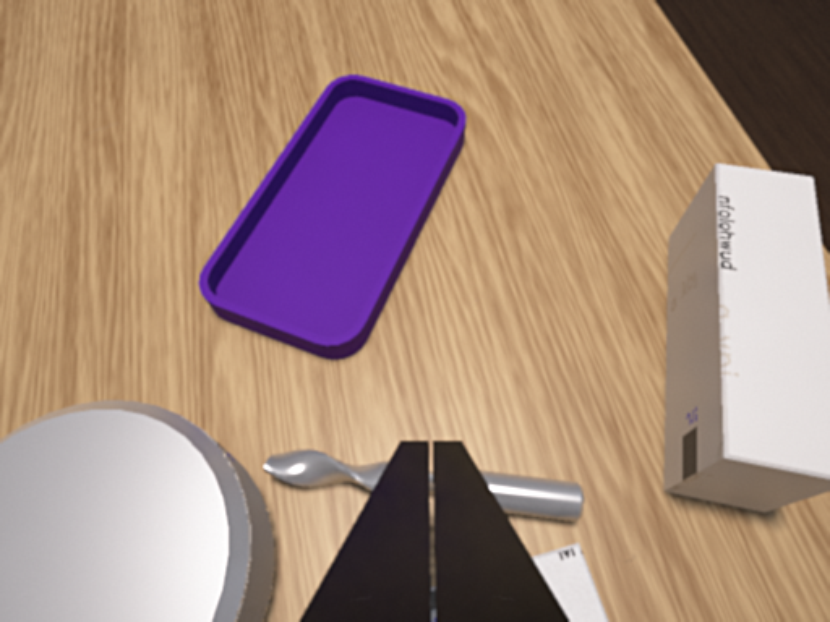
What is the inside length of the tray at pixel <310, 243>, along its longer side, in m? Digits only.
0.113

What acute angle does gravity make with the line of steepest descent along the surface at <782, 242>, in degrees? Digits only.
90

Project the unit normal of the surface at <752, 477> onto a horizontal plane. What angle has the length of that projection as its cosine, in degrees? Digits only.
0

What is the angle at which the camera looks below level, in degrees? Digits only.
62

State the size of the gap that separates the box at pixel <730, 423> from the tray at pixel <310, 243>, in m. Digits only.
0.087

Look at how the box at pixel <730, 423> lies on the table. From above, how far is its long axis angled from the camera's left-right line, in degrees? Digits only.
78

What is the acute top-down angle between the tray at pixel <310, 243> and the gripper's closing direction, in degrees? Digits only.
68

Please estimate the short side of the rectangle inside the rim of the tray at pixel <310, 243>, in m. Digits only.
0.056

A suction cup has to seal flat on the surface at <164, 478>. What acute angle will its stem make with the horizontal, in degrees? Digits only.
90

